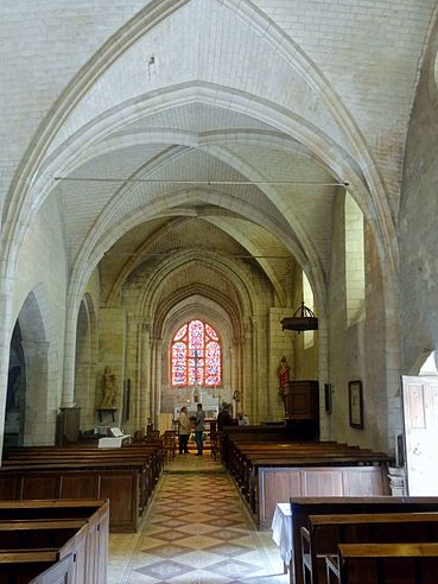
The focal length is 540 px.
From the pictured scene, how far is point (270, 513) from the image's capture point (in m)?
7.56

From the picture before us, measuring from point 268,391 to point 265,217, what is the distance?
741cm

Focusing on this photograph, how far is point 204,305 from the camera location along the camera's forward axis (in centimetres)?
3138

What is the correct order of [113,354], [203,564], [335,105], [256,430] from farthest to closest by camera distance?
[113,354] > [256,430] > [335,105] > [203,564]

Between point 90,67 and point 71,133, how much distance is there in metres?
1.38

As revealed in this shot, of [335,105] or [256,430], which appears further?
[256,430]

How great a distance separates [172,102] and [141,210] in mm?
5297

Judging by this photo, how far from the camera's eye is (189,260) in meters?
21.1

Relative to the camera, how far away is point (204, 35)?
8.51 metres

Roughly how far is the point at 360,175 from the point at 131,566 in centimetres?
714

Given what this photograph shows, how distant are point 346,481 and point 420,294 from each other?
2917 mm

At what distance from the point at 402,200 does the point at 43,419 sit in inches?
364

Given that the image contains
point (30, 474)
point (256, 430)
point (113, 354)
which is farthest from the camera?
point (113, 354)

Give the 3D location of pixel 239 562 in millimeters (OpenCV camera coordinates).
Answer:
(220, 2954, 5991)

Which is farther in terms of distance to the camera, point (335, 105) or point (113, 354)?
point (113, 354)

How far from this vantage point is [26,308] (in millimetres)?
12418

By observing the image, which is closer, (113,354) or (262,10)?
(262,10)

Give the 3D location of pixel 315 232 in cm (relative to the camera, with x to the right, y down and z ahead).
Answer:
(243, -152, 1378)

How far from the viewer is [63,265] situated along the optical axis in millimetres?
13758

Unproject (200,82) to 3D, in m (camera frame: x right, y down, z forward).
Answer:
(-0.34, -3.70, 9.56)

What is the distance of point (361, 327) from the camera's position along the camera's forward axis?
11.0 meters

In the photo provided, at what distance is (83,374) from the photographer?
59.2ft

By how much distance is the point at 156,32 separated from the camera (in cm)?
821
